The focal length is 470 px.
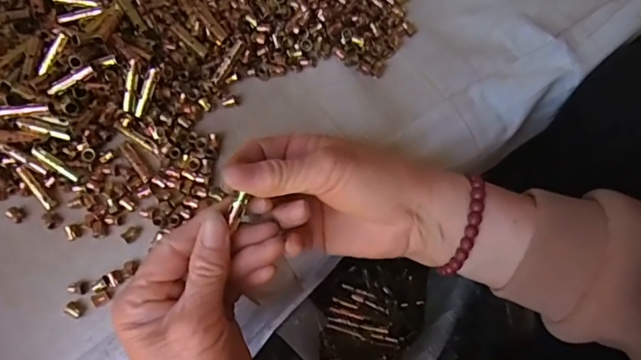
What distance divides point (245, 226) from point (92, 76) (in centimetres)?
18.1

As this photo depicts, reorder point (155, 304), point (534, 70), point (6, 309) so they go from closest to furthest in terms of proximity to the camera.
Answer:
point (155, 304) < point (6, 309) < point (534, 70)

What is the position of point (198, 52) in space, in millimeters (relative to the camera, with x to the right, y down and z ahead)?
(-93, -97, 356)

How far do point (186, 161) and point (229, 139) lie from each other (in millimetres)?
36

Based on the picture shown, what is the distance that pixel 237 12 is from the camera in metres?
0.364

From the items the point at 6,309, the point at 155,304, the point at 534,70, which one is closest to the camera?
the point at 155,304

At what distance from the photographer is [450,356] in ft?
1.464

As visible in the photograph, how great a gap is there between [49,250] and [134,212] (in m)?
0.067

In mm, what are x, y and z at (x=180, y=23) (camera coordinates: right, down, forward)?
(-110, -123, 370)

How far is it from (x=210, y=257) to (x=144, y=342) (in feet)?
0.175

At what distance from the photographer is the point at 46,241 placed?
34.3 centimetres

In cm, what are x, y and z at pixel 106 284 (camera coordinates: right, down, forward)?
(-15.0, 7.3, 32.9)

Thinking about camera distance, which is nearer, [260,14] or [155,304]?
[155,304]

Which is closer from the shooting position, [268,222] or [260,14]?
[268,222]

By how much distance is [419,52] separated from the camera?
376mm

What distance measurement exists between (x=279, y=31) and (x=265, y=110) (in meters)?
0.062

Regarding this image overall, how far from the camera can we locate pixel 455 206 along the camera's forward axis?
0.278 m

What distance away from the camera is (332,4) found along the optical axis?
0.370m

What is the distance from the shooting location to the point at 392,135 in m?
0.352

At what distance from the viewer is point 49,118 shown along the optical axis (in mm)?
342

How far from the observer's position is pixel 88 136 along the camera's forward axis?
0.351 metres

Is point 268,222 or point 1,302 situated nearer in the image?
point 268,222

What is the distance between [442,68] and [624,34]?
141 millimetres
